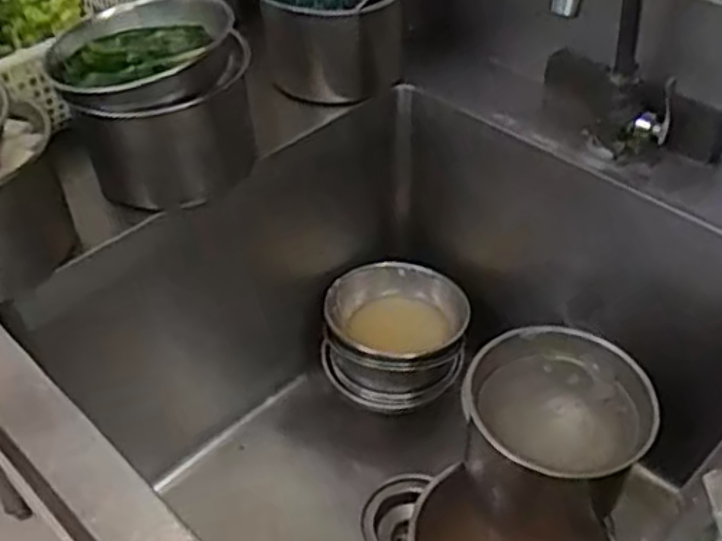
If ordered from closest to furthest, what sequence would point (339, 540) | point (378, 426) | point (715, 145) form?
1. point (715, 145)
2. point (339, 540)
3. point (378, 426)

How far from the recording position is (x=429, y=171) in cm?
104.6

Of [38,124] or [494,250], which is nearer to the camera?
[38,124]

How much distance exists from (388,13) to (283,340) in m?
0.404

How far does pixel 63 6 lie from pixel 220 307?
0.396m

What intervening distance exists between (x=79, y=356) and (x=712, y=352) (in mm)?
648

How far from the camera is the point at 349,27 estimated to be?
0.851 m

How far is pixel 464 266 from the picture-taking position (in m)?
1.111

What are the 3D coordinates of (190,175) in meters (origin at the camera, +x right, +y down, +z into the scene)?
(-0.162, -0.090, 0.788)

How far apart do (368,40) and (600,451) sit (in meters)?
0.471

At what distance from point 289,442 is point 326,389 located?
0.089 m

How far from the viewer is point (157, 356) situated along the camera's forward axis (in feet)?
2.869

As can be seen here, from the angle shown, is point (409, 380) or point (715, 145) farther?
point (409, 380)

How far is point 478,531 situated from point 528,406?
148 millimetres

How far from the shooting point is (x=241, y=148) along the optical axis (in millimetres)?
779

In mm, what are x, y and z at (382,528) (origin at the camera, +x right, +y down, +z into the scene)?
(25, 295, 942)

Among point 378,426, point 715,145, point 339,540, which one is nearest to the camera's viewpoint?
point 715,145

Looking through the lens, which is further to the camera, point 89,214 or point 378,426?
point 378,426

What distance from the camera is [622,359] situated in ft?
2.625

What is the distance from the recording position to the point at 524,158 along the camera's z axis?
100.0 cm

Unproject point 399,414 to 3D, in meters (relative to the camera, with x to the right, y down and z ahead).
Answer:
(0.048, 0.177, 1.013)

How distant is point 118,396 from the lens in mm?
876

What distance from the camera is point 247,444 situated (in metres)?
1.020
